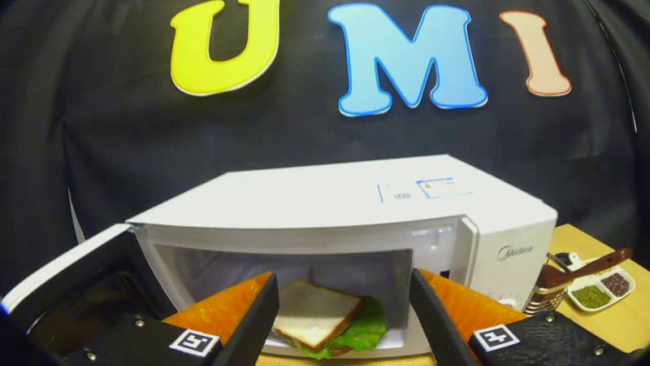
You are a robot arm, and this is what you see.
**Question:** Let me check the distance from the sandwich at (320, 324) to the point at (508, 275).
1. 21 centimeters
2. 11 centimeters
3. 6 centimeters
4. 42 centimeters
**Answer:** 1

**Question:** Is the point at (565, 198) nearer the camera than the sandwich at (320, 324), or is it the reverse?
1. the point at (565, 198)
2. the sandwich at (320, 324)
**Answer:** 2

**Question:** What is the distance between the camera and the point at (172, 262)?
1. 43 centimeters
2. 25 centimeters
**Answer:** 2

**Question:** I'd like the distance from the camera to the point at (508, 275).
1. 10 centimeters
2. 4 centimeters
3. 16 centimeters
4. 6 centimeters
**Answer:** 3

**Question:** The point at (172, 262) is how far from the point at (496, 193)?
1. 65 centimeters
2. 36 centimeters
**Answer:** 2

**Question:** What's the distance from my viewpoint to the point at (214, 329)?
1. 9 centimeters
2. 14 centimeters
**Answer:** 1

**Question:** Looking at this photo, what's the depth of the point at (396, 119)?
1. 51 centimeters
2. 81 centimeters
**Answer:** 1

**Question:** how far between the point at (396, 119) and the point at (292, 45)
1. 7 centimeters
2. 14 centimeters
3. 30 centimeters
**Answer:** 3

